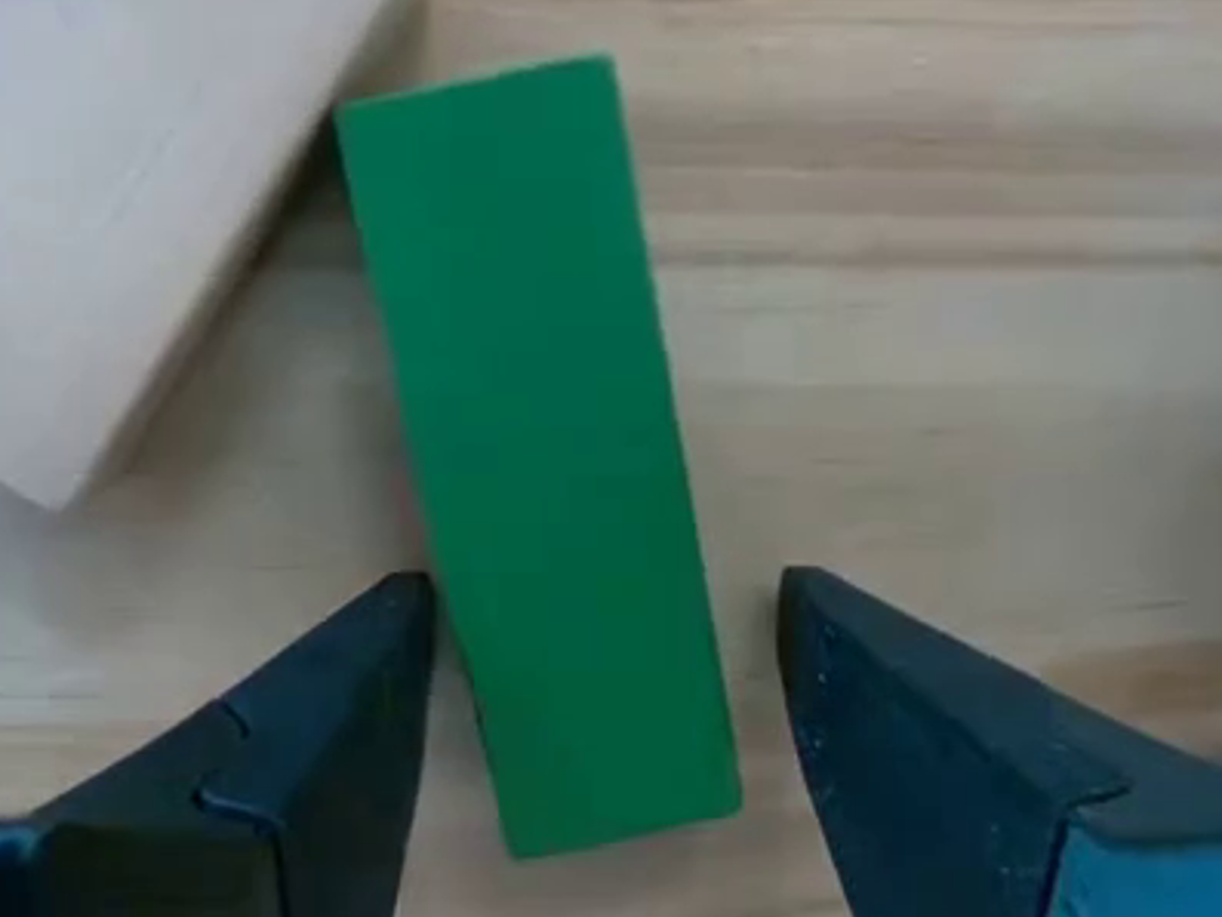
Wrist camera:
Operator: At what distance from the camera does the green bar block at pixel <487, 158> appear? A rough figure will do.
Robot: 3 inches
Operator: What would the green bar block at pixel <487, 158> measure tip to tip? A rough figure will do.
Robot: 3 inches
